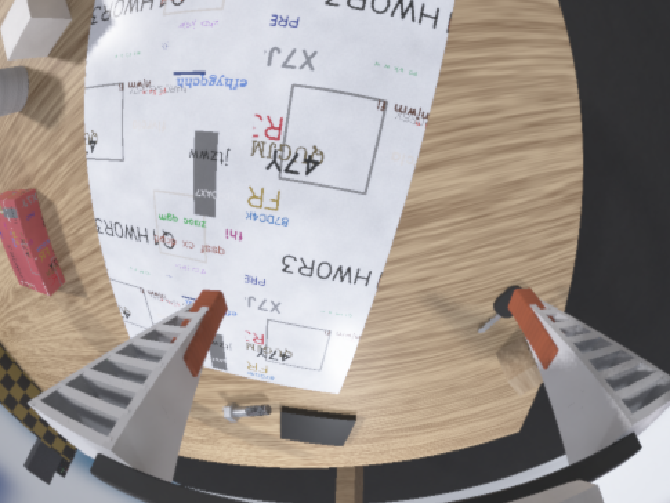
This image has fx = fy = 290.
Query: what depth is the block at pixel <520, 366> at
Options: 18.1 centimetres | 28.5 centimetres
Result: 18.1 centimetres
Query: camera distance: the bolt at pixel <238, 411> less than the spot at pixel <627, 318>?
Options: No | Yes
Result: Yes
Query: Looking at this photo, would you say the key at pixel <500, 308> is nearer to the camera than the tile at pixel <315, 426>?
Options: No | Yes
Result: Yes
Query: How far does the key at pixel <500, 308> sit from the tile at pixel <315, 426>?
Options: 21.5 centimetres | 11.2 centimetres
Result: 21.5 centimetres
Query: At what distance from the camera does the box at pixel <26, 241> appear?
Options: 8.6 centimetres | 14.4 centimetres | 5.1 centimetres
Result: 14.4 centimetres
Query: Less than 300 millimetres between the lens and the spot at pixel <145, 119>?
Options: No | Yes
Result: Yes
